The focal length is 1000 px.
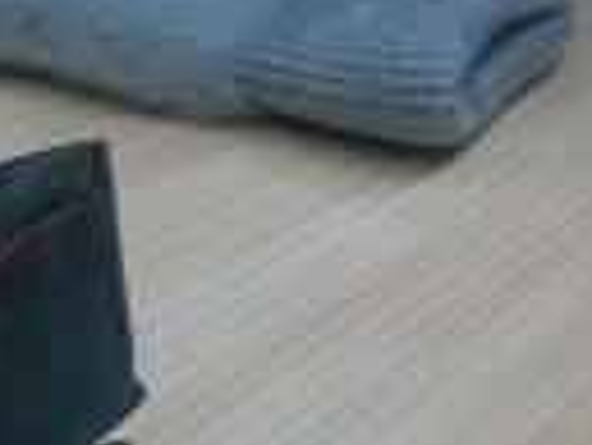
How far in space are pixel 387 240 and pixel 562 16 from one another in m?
0.099

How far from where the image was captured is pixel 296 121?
277 mm

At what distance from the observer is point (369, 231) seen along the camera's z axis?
0.758 feet

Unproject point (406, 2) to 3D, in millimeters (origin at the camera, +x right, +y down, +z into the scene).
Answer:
(29, -57, 256)

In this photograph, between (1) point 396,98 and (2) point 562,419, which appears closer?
(2) point 562,419

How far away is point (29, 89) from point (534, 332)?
0.570 ft

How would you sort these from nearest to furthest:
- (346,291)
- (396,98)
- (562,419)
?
(562,419) → (346,291) → (396,98)

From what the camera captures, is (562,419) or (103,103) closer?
(562,419)

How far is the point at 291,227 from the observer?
23.5cm

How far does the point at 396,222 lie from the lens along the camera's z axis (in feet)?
0.762

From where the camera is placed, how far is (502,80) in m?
0.260

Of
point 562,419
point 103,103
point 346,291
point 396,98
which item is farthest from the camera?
point 103,103

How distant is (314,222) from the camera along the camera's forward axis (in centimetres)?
23.5

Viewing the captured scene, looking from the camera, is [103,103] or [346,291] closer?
[346,291]

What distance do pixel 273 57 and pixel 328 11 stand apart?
20 millimetres

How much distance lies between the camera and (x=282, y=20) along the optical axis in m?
0.266

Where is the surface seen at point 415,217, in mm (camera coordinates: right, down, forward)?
(28, -1, 234)

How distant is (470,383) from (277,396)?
35 mm

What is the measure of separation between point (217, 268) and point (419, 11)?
84 millimetres

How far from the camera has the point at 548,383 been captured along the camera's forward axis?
18.4 cm

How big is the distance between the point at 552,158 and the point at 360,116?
51mm

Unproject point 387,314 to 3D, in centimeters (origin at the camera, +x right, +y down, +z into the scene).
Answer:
(1.9, 1.9, 20.6)

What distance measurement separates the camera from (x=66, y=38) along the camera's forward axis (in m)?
0.291
